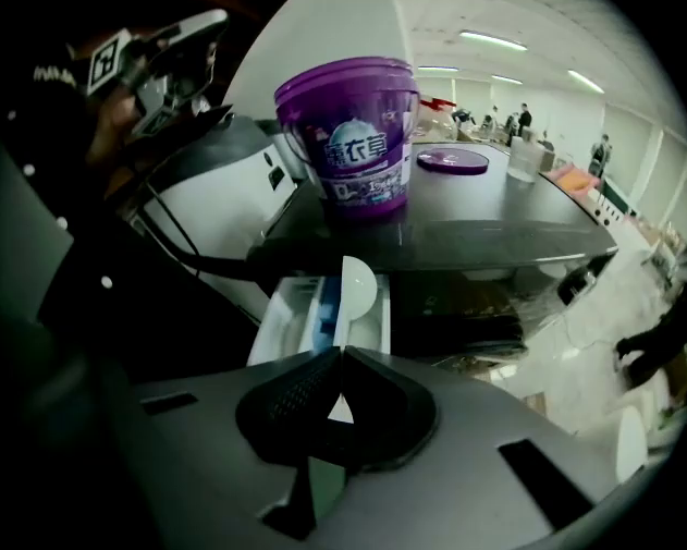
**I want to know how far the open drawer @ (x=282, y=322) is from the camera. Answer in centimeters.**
22.1 cm or so.

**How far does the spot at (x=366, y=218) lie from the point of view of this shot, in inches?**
8.2 in or so.

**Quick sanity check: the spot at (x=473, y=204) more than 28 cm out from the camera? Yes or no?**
no

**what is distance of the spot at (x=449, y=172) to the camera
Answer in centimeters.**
It's roughly 25.0 cm from the lens.

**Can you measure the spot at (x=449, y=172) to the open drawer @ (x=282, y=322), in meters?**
It comes to 0.391 m.

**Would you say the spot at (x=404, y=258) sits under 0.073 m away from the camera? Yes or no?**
no

